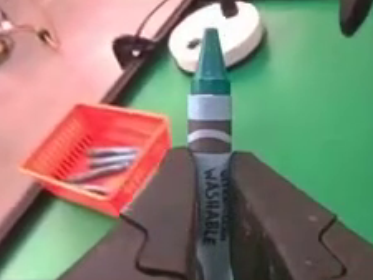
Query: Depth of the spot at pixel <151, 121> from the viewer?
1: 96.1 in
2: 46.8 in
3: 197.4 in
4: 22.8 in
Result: 4
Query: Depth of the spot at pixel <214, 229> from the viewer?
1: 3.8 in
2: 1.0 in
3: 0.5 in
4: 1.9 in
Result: 1
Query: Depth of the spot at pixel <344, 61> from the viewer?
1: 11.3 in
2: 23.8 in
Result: 2
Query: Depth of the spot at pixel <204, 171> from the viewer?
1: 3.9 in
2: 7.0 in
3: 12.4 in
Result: 1
